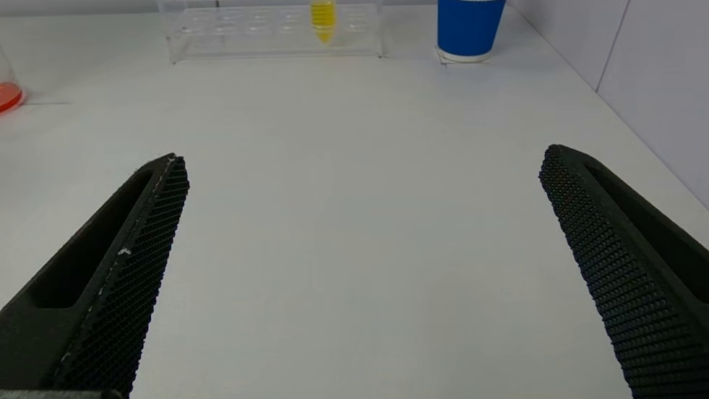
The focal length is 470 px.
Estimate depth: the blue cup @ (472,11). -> 46.2 cm
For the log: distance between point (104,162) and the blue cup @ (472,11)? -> 36.5 cm
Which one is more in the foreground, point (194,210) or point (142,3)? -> Point (194,210)
